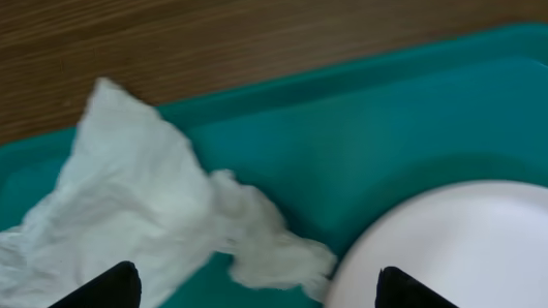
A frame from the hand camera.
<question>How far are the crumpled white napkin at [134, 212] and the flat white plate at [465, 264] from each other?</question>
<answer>The crumpled white napkin at [134, 212] and the flat white plate at [465, 264] are 0.203 m apart.</answer>
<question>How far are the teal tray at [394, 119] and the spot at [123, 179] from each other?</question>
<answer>The teal tray at [394, 119] and the spot at [123, 179] are 0.178 m apart.</answer>
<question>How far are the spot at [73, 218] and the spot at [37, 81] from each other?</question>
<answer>The spot at [73, 218] and the spot at [37, 81] are 0.111 m apart.</answer>
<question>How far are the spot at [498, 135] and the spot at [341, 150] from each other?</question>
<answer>The spot at [498, 135] and the spot at [341, 150] are 0.095 m apart.</answer>
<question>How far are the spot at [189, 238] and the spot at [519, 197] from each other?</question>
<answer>The spot at [189, 238] and the spot at [519, 197] are 0.191 m apart.</answer>
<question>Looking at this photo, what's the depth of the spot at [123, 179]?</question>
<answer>The distance from the camera to the spot at [123, 179] is 0.213 m.</answer>
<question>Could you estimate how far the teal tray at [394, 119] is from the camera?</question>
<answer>Looking through the camera, the teal tray at [394, 119] is about 0.216 m away.</answer>
